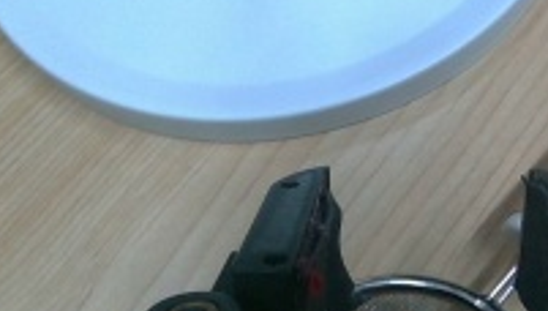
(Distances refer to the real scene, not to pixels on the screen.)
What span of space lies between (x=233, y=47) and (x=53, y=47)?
5.6cm

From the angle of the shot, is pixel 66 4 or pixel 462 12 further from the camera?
pixel 66 4

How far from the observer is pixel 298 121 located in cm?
17.2

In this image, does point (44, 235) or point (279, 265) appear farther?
point (44, 235)

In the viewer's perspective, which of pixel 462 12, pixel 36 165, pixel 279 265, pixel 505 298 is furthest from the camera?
pixel 36 165

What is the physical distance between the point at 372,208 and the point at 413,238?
14mm

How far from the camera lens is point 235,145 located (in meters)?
0.182

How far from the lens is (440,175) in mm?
164

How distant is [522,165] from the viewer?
16.0 cm

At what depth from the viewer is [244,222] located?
171 millimetres

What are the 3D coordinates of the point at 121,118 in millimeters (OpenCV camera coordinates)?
(-45, -11, 190)

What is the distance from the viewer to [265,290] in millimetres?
76

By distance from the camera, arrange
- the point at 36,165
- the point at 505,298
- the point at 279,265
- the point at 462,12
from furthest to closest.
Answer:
the point at 36,165 → the point at 462,12 → the point at 505,298 → the point at 279,265

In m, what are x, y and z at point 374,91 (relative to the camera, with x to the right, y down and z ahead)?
(0.029, -0.018, 0.168)

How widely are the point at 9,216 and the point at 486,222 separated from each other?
13.9cm

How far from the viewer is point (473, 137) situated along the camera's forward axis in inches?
6.56

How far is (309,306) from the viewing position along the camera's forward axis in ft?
0.261

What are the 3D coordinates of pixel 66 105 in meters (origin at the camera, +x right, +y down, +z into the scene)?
(-0.064, -0.015, 0.201)

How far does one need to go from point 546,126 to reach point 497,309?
2.62 inches

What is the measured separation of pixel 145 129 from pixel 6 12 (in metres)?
0.061

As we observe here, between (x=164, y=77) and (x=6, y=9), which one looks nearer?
(x=164, y=77)

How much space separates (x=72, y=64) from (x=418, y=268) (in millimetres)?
120

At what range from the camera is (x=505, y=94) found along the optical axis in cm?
17.0
